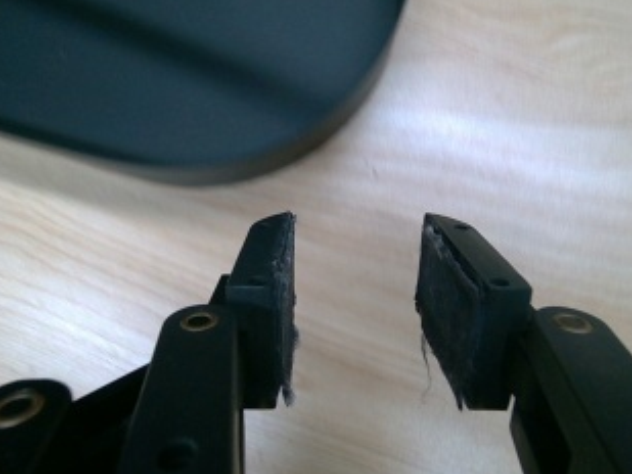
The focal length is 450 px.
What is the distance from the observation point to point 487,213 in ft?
0.539

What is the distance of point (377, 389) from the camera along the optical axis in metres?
0.159

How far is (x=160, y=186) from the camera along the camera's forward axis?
0.168 metres

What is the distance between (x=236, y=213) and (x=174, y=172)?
0.027 metres

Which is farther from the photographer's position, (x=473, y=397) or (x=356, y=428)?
(x=356, y=428)

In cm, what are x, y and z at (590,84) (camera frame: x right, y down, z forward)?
(10.5, -5.9, 16.8)

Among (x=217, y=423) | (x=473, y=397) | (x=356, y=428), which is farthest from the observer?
(x=356, y=428)

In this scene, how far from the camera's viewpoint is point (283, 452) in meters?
0.157

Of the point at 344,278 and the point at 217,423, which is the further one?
the point at 344,278

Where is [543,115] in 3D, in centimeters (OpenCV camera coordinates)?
(8.7, -4.6, 16.8)

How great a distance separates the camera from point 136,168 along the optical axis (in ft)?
0.537

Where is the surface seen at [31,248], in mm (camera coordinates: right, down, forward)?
(-107, 4, 167)

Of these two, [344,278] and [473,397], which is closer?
[473,397]

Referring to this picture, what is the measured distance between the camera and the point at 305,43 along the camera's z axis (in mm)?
170

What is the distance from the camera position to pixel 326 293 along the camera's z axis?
0.534 ft

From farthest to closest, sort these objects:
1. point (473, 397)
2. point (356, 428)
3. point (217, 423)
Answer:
point (356, 428)
point (473, 397)
point (217, 423)

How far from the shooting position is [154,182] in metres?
0.168

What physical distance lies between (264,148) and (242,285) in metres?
0.096

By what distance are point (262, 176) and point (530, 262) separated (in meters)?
0.104

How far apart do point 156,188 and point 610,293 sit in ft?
0.565

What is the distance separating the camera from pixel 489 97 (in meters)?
0.169

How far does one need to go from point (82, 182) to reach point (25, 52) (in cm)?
5.7

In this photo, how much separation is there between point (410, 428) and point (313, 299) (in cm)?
5.7
